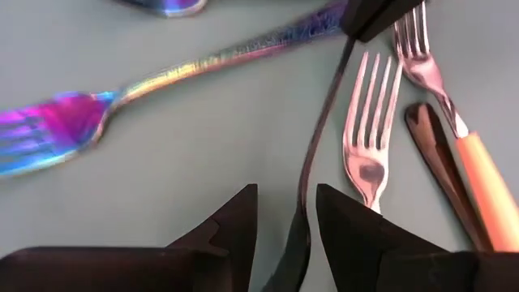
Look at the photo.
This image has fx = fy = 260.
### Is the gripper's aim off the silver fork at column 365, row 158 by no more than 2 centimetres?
No.

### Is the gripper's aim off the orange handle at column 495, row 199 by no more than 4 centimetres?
No.

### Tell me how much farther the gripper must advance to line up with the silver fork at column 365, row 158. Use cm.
About 2 centimetres, forward only.

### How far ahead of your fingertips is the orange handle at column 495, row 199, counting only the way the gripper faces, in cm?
About 1 centimetre along the axis.

